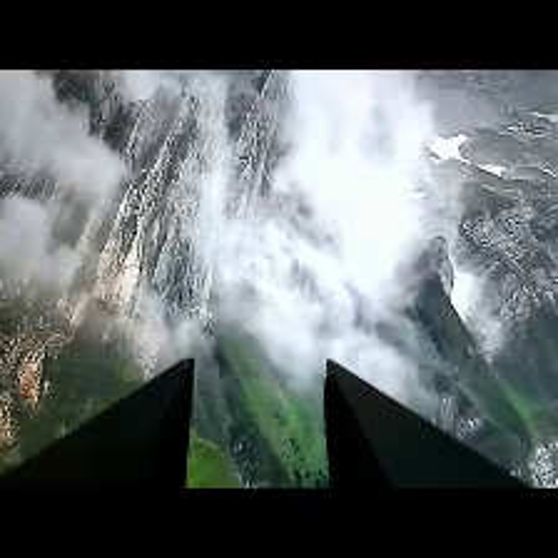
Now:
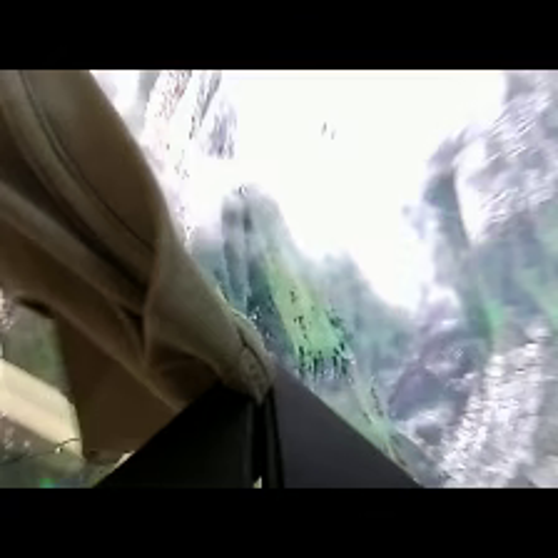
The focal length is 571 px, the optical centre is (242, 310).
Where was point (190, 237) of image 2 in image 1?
[147, 346]
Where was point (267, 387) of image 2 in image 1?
on the gripper
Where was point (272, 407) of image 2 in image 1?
on the gripper
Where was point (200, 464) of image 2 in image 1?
on the gripper
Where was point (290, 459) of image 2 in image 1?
on the gripper
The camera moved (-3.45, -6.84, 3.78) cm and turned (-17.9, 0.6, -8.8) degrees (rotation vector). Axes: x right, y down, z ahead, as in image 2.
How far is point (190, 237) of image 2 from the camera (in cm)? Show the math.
Same point in image 1: (147, 346)
Lens distortion: small
Corrected for the turn = (147, 346) rotated by (17.9, -0.6, 8.8) degrees = (147, 149)
Shift in y = 149 − 237 = -88 px
Pixels from centre = 149 − 310 = -161 px
Depth = (focal length × move down − pixels from centre × move ahead) / shift = (571 × (-6.84) − (-161) × 3.78) / (-88) = (-3905.64 − (-608.58)) / (-88) = -3297.06 / (-88) = 37.5 cm
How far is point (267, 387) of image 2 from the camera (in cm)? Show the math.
Same point in image 1: it moves with the camera, so can't triangulate
Depth by eye ≈ 14.1 cm
